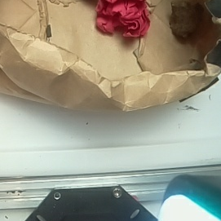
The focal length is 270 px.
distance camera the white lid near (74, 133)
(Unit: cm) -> Approximately 29.1 cm.
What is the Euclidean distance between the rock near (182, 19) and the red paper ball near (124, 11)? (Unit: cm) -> Approximately 6.5 cm.
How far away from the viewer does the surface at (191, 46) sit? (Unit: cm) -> Approximately 31.4 cm.
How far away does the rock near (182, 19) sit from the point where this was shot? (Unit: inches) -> Approximately 11.5 in.
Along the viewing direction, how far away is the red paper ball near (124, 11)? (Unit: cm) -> Approximately 27.0 cm.
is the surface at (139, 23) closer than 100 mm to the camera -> No.
